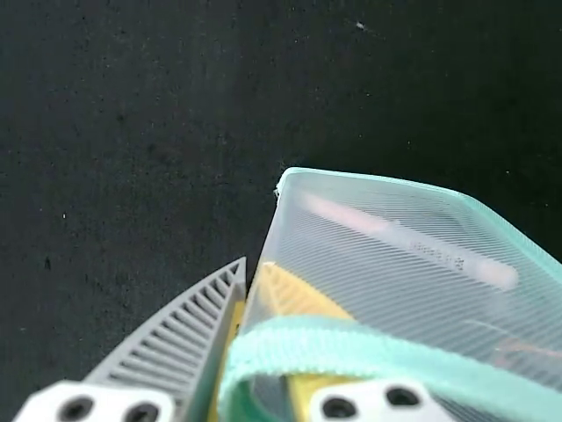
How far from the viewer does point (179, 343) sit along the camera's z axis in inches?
3.75

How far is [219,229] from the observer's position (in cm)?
24.9

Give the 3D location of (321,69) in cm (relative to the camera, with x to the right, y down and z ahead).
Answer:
(2.9, -7.9, 23.0)

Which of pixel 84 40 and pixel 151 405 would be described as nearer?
pixel 151 405

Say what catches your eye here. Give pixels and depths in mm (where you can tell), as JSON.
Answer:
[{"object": "white pen", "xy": [395, 236], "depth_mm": 207}, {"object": "pouch", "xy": [404, 265]}]

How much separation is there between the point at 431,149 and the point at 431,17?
0.07 metres

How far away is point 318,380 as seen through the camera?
8.3 centimetres

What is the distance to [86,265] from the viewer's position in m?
0.26

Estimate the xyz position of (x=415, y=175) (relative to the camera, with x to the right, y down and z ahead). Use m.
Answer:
(0.085, -0.018, 0.237)

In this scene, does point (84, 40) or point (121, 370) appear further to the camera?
point (84, 40)

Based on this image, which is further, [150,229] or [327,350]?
[150,229]

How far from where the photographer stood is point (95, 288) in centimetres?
26.0

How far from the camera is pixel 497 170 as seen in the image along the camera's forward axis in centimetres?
23.4

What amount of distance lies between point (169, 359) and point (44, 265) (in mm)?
210

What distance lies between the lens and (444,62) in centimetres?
22.5

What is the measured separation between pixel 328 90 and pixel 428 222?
3.67 inches

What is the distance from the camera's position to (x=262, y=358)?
91 mm

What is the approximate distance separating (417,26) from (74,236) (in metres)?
0.24
